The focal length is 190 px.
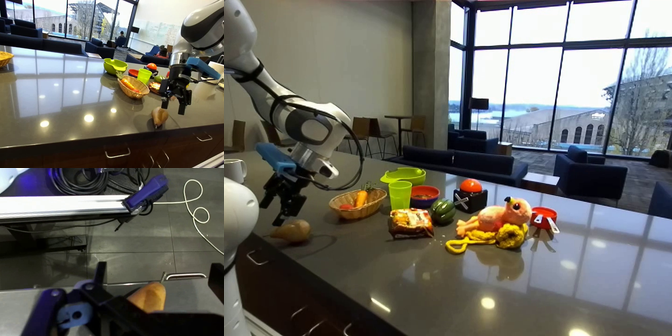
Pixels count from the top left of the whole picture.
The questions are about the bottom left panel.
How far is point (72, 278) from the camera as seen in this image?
46.62 inches

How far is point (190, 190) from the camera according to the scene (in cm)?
148.2

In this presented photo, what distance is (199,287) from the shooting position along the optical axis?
272mm

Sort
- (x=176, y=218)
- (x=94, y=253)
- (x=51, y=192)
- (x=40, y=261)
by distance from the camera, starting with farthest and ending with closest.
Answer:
(x=176, y=218) > (x=94, y=253) > (x=40, y=261) > (x=51, y=192)

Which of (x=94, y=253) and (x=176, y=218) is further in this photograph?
(x=176, y=218)

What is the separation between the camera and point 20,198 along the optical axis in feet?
0.969

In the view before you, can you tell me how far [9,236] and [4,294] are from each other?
1.041 m

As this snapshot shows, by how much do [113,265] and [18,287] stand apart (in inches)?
21.93

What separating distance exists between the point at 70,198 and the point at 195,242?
129.8 cm

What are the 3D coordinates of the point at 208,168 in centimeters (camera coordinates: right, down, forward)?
(82.1, -71.6, 157.5)

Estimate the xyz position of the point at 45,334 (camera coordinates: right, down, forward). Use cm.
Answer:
(-2.7, 3.4, 8.1)

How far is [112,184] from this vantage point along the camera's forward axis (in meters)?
0.354

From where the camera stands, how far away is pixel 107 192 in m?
0.351

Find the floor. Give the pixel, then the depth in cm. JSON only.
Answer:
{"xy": [134, 261], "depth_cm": 128.4}

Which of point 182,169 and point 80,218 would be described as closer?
point 80,218

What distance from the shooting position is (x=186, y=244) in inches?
54.70

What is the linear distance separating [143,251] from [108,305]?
123.8cm

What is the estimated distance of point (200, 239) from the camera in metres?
1.421
